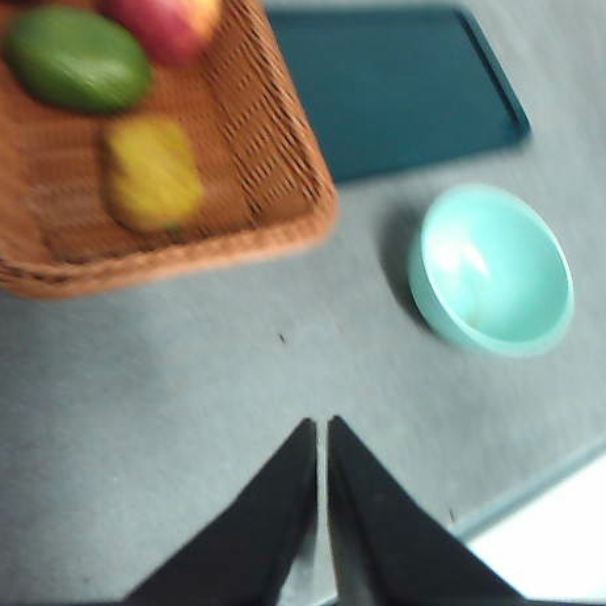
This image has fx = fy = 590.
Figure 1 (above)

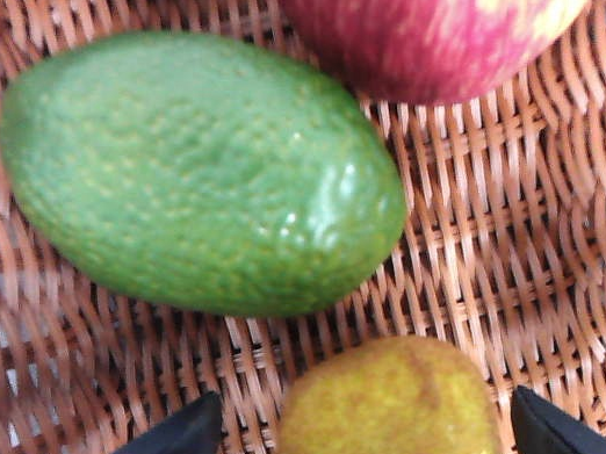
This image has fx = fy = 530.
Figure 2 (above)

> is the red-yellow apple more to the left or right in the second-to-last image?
left
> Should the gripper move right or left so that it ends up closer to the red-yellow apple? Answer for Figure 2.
right
